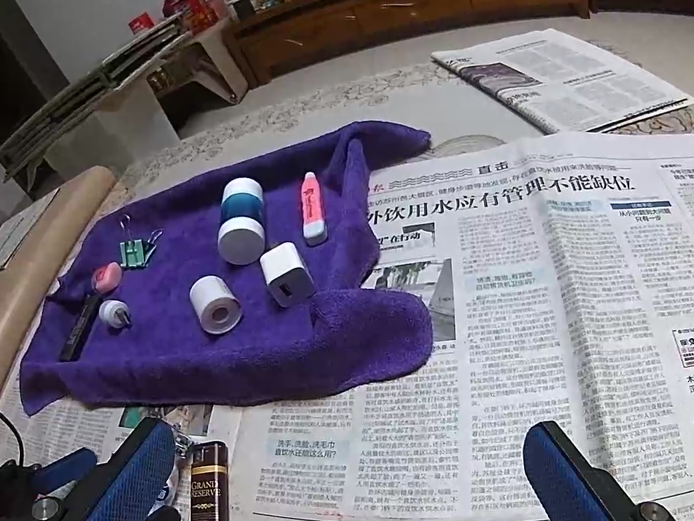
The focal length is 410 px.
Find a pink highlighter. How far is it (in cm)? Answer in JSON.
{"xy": [313, 221], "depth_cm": 29.6}
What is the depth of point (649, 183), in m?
0.23
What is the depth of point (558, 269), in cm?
21.6
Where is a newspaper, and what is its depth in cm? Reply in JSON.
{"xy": [561, 82], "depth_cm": 33.8}
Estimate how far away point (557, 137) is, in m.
0.28
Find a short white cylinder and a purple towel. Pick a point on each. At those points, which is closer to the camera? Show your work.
Short white cylinder: at (217, 308), depth ~ 26.1 cm
Purple towel: at (350, 335), depth ~ 20.6 cm
Depths: 20.6 < 26.1
Closer: purple towel
